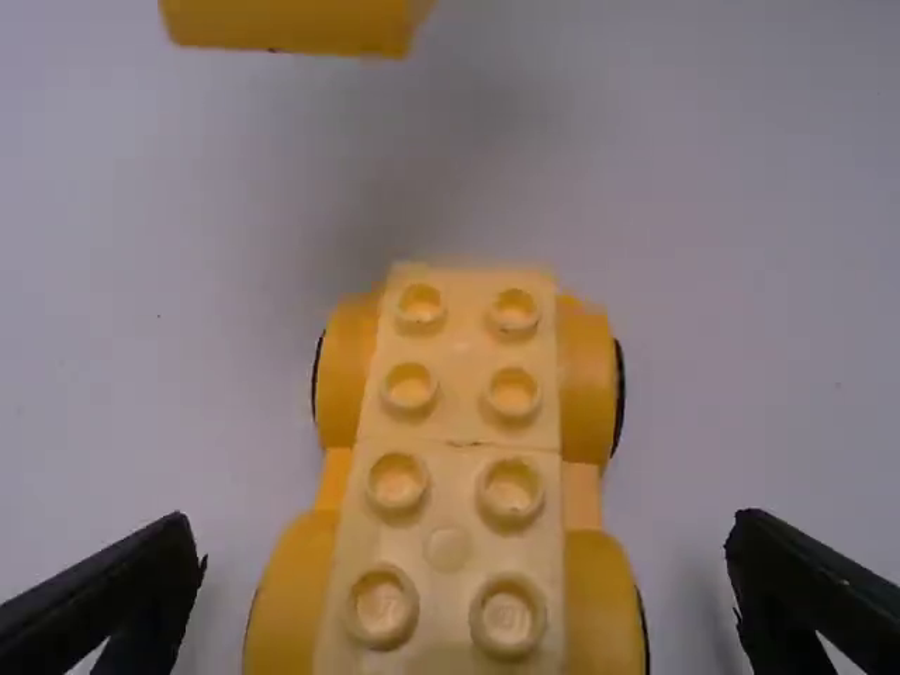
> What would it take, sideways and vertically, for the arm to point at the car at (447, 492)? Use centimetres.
Needs 0.3 cm left and 1.8 cm up to point at the car at (447, 492).
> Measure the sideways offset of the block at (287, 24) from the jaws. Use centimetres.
2.4 cm left.
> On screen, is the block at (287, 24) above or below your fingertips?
The block at (287, 24) appears above the fingertips in the image.
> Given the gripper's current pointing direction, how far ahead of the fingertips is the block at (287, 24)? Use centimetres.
Approx. 1.4 cm.
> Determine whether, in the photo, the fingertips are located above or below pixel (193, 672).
The fingertips appear above pixel (193, 672) in the photo.
